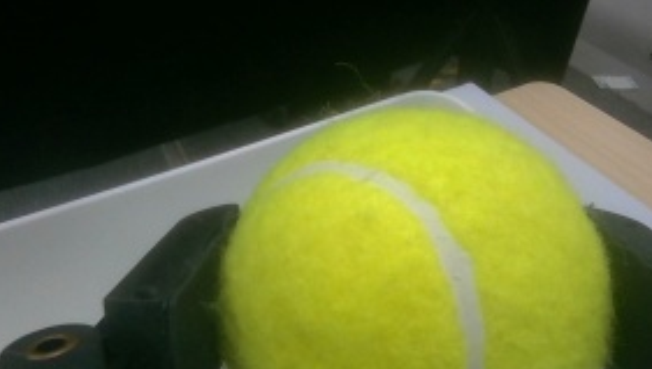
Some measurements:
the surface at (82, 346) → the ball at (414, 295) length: 43 mm
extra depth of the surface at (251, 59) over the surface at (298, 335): 1182 mm
